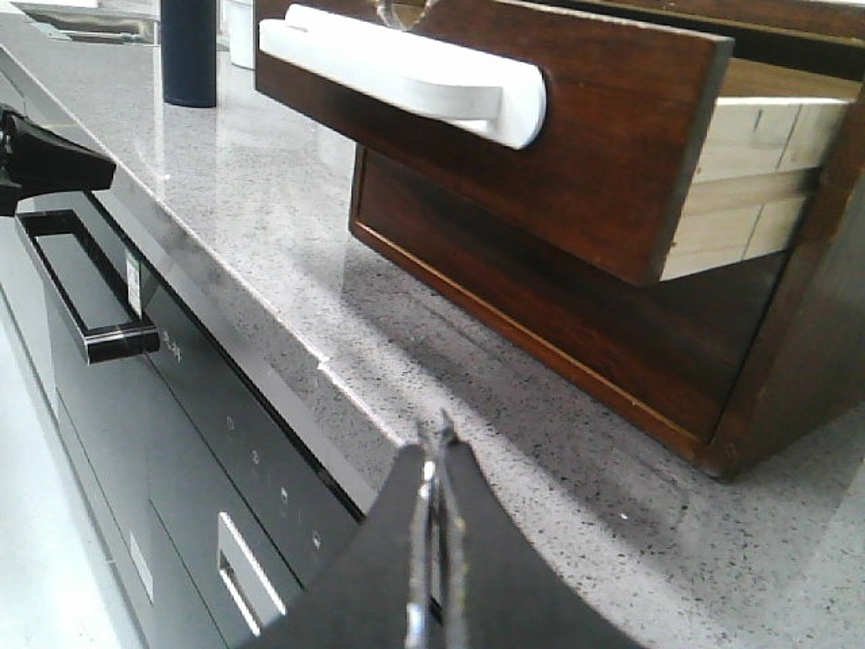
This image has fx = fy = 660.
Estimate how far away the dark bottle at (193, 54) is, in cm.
81.3
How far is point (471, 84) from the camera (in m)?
0.240
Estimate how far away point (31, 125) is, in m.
0.420
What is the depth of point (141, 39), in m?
1.366
